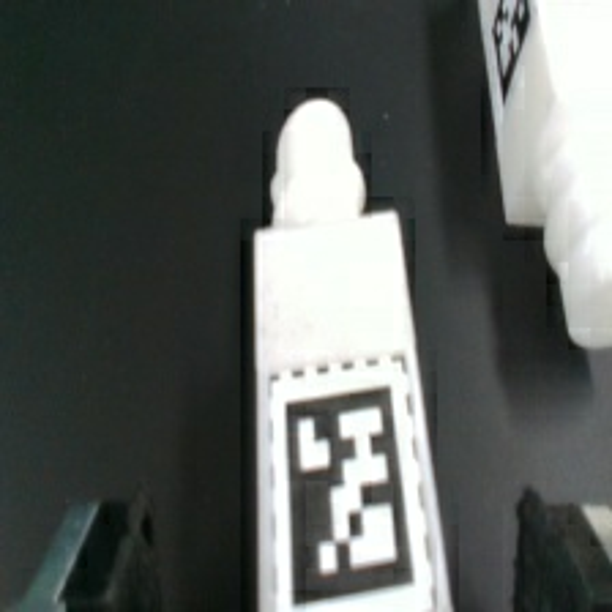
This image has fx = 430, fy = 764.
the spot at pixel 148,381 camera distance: 11 cm.
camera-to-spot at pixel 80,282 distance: 12 cm.
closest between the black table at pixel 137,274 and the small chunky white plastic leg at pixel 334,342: The small chunky white plastic leg.
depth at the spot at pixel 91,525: 7 cm.
